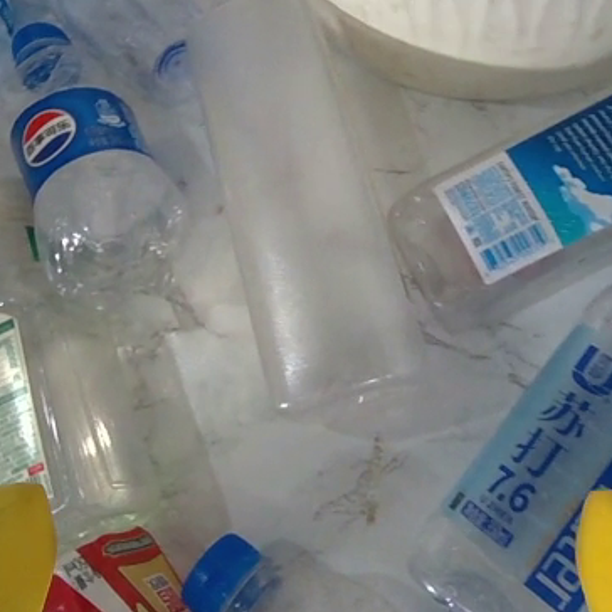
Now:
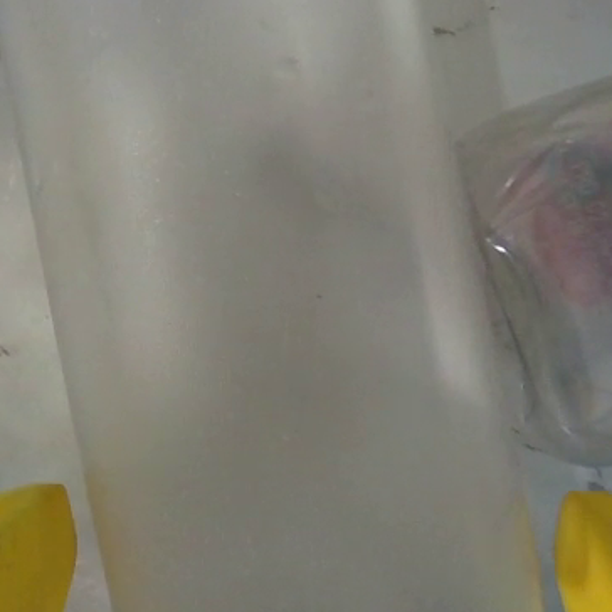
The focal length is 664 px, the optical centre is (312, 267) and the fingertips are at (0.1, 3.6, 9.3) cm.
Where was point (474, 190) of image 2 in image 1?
[391, 224]
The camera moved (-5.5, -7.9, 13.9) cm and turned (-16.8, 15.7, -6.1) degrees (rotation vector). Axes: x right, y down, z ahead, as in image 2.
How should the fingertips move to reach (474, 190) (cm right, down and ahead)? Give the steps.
Same point in image 1: (391, 224)
Lens distortion: small
Without the rotation = (391, 224) rotated by (16.8, -15.7, 6.1) degrees = (222, 17)
Disparity in x = 222 - 474 = -252 px
Pixels from centre = 222 - 312 = -90 px
Depth = (focal length · move right - pixels from centre · move ahead) / disparity = (664 · (-5.5) - (-90) · 13.9) / (-252) = (-3652 - (-1251)) / (-252) = -2401 / (-252) = 9.5 cm
Right of the camera = (x - centre x) · depth / focal length = (474 - 312) · 9.5 / 664 = 2.3 cm
Down from the camera = (y - centre y) · depth / focal length = (190 - 267) · 9.5 / 664 = -1.1 cm
Offset = (right, down, depth) - fingertips = (2.3, -1.1, 9.5) - (0.1, 3.6, 9.3) = (2.2, -4.7, 0.2) cm
If I closed now, would that point be between the fingertips? no
